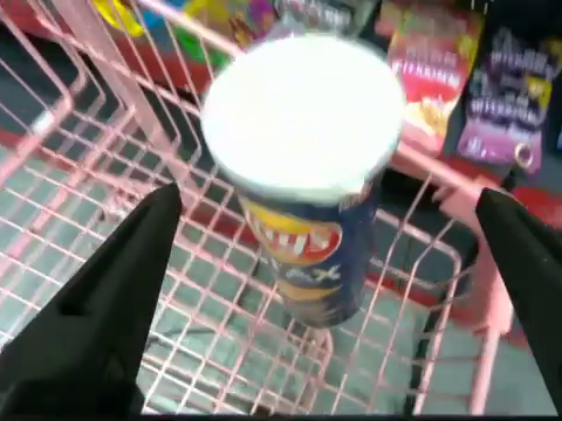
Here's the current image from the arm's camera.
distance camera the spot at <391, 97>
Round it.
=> around 0.12 metres
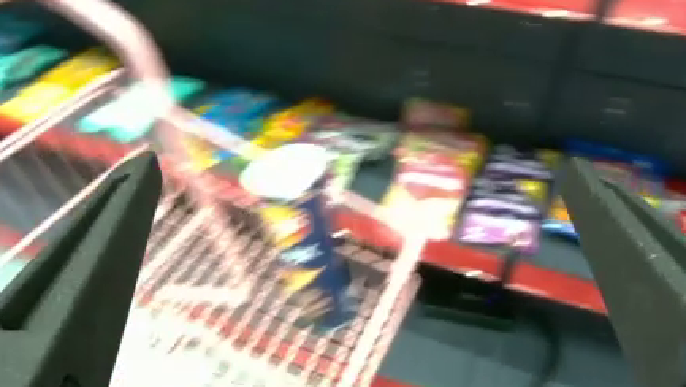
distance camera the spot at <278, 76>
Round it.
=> around 1.06 metres
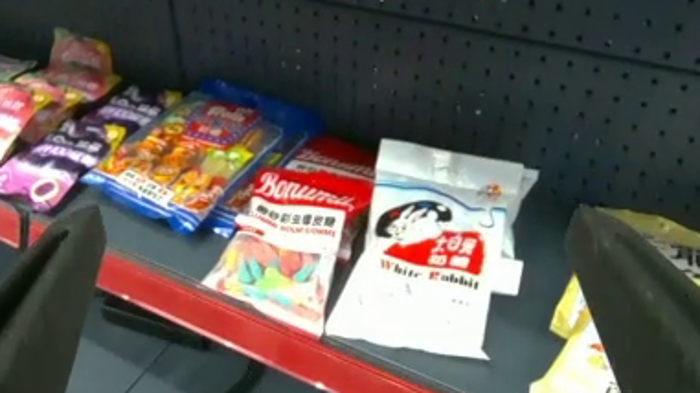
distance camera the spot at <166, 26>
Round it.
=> around 0.79 metres
